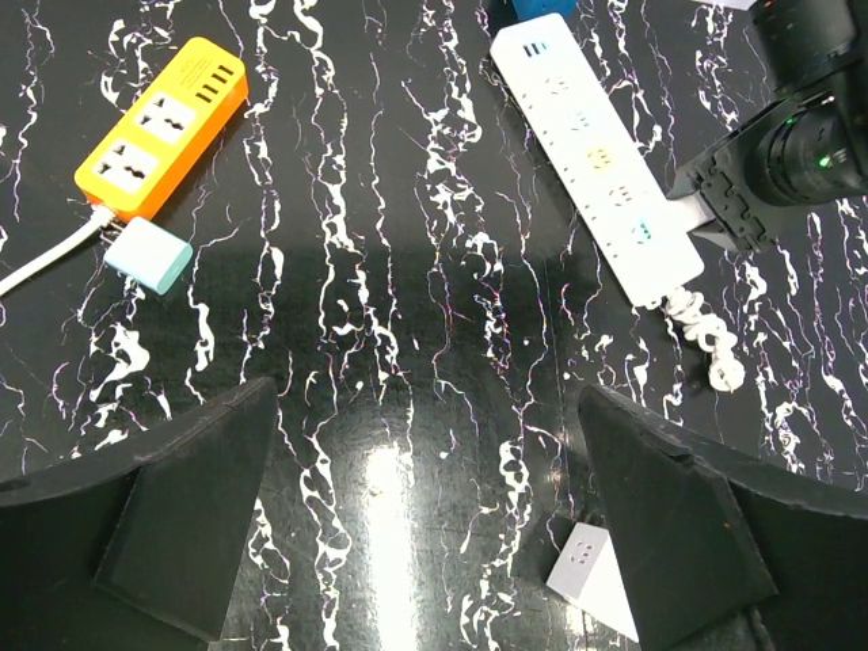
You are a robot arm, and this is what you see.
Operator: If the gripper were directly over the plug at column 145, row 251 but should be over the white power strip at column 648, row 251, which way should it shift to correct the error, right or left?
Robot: Right.
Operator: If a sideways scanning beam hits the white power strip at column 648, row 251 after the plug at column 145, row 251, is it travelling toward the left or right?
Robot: Right.
